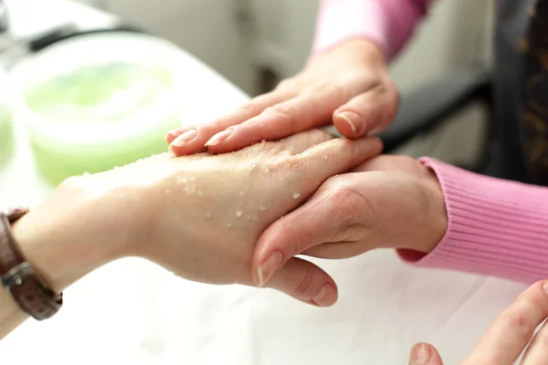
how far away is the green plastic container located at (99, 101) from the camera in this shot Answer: 60.1 cm
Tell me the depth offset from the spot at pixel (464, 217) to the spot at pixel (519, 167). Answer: 19.8 cm
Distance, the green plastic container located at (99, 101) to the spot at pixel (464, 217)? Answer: 24.4 cm
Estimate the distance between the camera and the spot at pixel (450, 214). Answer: 55.0 cm
